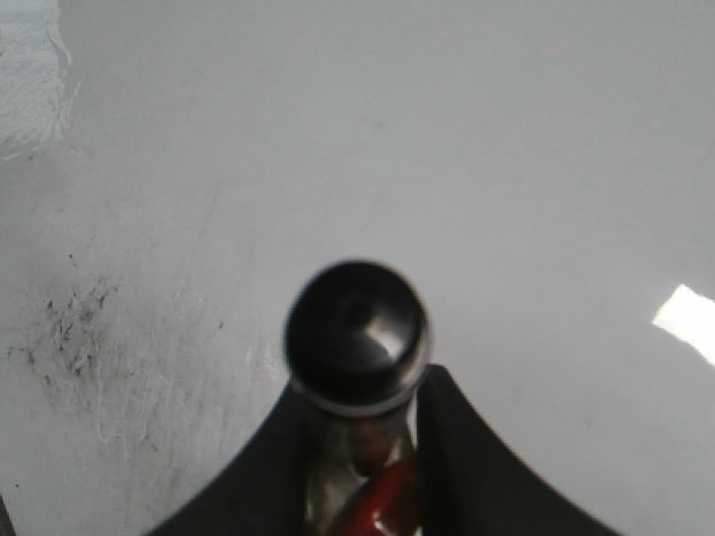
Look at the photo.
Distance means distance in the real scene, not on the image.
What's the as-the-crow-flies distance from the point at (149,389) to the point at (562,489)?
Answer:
approx. 180 millimetres
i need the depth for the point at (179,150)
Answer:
approx. 320 millimetres
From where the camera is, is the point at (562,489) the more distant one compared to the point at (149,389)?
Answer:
no
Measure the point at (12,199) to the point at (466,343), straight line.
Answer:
approx. 285 millimetres
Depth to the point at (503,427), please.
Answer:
approx. 213 millimetres
